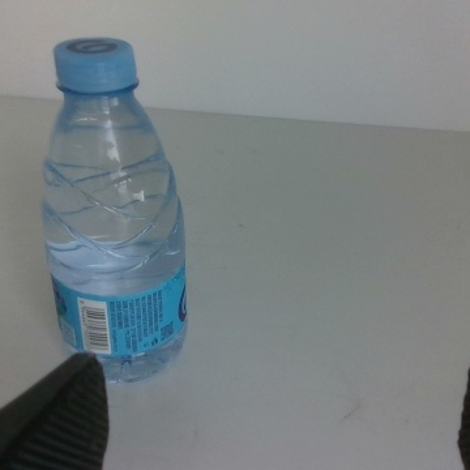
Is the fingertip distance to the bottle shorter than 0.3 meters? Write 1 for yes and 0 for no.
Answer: 1
